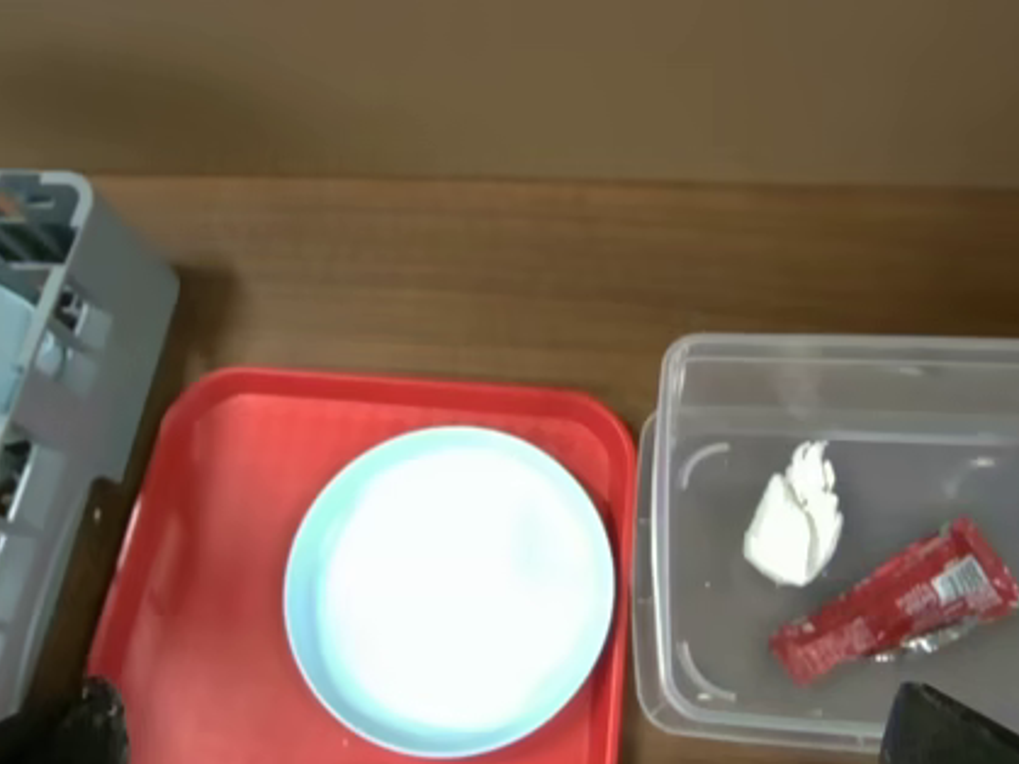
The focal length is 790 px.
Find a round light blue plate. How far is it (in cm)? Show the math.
Location: (448, 577)
Opposite edges: (285, 593), (614, 593)
Span in pixels = 614 - 285 = 329 px
Physical span ≈ 18.5 cm
Distance = focal length × physical span / span in pixels = 790 × 18.5 / 329 = 44.4 cm
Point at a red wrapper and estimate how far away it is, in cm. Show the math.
Location: (944, 585)
Opposite edges: (789, 670), (999, 557)
Span in pixels = √((999 - 789)² + (670 - 557)²) = 238 px
Physical span ≈ 13.2 cm
Distance = focal length × physical span / span in pixels = 790 × 13.2 / 238 = 43.8 cm
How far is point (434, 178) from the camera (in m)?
0.583
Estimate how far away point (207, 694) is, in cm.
44.6
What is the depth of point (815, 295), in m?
0.514
